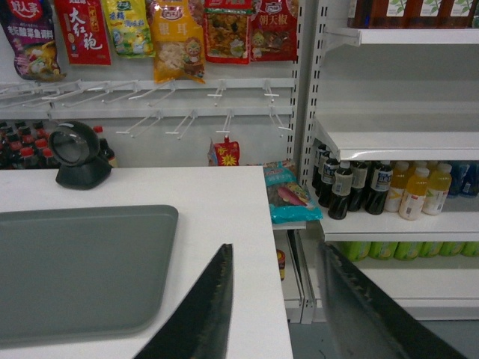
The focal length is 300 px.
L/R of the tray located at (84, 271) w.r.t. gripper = left
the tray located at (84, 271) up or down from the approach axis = down
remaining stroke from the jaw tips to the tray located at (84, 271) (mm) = 224
